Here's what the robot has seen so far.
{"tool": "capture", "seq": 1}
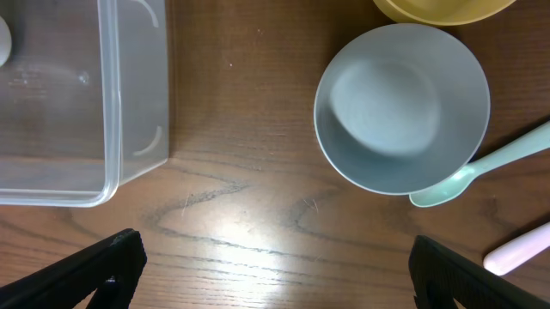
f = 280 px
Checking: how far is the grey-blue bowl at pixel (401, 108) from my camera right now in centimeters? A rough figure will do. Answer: about 24 centimeters
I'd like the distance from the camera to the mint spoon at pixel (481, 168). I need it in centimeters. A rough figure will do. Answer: about 23 centimeters
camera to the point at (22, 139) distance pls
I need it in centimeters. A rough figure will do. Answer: about 29 centimeters
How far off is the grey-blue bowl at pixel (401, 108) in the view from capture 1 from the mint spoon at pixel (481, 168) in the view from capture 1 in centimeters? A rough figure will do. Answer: about 8 centimeters
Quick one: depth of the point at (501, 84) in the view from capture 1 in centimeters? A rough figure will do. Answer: about 23 centimeters
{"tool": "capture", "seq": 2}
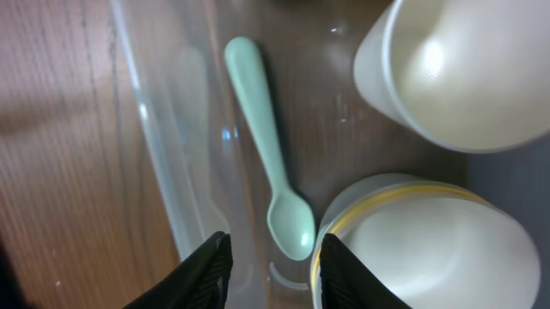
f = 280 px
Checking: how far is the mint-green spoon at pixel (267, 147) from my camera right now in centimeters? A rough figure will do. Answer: about 19 centimeters
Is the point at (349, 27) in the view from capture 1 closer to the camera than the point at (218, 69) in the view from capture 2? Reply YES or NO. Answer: NO
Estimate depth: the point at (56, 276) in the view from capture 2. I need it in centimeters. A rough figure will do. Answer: about 24 centimeters
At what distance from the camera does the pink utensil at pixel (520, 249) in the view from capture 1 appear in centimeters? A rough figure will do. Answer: about 24 centimeters
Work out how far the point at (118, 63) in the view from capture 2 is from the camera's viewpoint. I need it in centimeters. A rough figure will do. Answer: about 19 centimeters
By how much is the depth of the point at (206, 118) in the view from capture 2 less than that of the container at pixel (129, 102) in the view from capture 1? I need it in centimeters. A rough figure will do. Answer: 4 centimeters
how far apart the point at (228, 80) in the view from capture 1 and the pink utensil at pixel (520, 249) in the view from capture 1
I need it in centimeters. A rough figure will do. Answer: about 29 centimeters
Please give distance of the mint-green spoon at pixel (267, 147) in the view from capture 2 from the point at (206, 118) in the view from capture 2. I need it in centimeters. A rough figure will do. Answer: about 5 centimeters
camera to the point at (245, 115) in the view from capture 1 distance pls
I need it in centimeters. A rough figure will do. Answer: about 26 centimeters
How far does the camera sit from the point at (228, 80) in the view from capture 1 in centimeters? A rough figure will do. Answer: about 25 centimeters
